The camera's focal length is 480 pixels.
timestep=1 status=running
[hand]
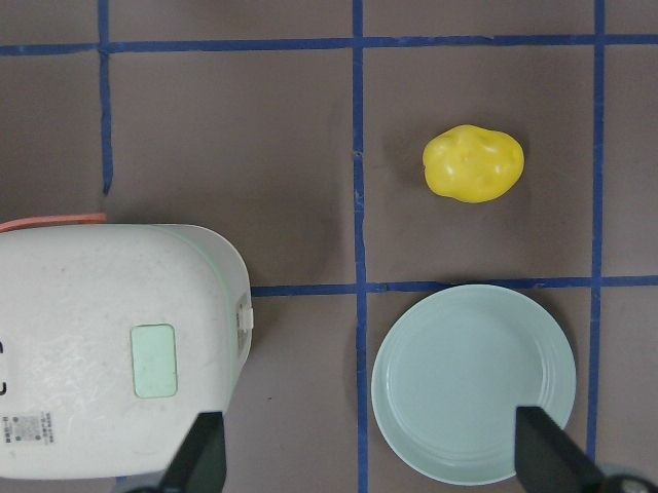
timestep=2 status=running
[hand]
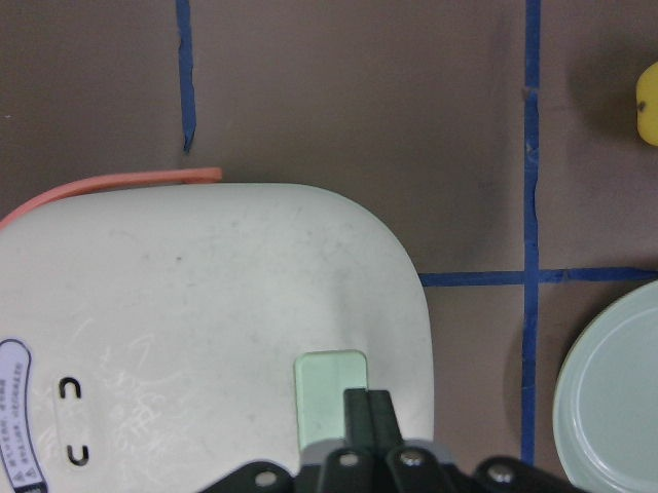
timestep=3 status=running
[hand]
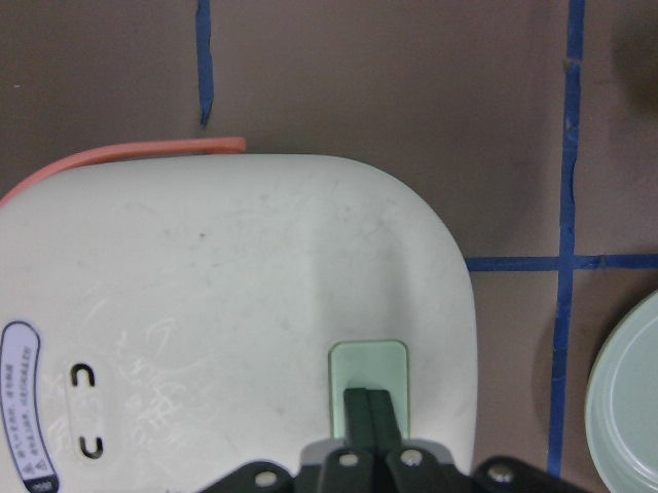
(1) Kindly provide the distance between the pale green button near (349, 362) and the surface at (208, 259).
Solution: 5.6 centimeters
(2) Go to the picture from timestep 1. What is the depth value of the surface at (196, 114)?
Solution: 46.3 centimeters
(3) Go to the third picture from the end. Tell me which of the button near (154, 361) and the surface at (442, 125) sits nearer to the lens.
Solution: the button near (154, 361)
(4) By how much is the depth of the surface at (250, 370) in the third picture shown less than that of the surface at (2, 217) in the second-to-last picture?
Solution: 19.9 centimeters
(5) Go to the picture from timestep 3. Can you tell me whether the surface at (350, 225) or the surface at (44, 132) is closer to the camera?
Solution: the surface at (350, 225)
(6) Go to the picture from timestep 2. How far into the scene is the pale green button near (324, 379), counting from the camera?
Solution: 16.9 centimeters
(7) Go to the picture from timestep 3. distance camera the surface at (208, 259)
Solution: 15.2 centimeters
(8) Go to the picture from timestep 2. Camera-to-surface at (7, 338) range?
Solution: 17.0 centimeters
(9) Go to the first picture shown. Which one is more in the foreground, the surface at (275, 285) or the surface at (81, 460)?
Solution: the surface at (81, 460)
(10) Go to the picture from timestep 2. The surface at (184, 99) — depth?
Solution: 34.1 centimeters
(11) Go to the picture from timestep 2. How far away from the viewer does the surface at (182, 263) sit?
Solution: 16.7 centimeters
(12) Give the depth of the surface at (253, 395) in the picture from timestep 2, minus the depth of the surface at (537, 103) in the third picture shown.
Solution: -14.4 centimeters
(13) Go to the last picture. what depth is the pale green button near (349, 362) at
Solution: 15.3 centimeters
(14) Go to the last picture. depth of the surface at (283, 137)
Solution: 32.5 centimeters
